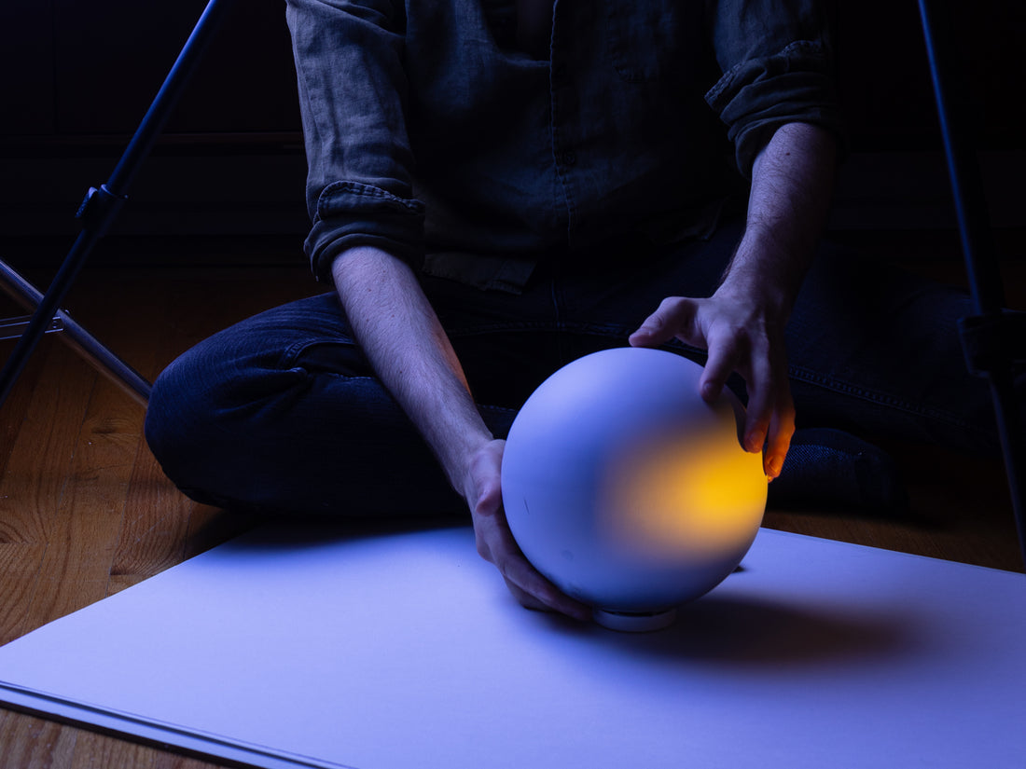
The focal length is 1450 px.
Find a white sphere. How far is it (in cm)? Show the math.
Pixel: (631, 485)
Edges: (586, 356), (672, 618)
Apparent span = √((672 - 586)² + (618 - 356)²) = 276 px
True span ≈ 23.7 cm
Depth = focal length × true span / apparent span = 1450 × 23.7 / 276 = 124.5 cm
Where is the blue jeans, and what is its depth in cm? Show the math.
Pixel: (373, 460)
Edges: (145, 423), (1019, 380)
Apparent span = √((1019 - 145)² + (423 - 380)²) = 875 px
True span ≈ 97.9 cm
Depth = focal length × true span / apparent span = 1450 × 97.9 / 875 = 162.2 cm
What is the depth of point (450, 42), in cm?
172.2
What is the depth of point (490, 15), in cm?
172.6
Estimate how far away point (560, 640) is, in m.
1.339
